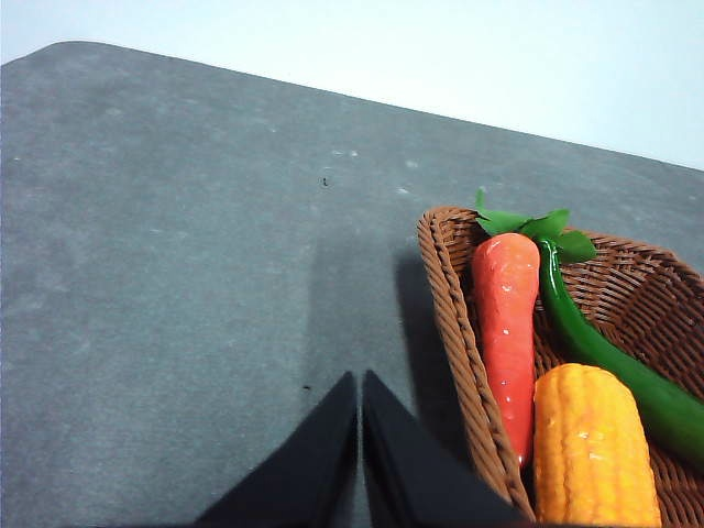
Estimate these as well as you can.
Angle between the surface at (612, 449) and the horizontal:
5 degrees
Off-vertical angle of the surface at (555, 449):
27 degrees
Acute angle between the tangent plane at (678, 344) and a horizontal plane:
69 degrees
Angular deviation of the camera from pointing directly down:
56 degrees
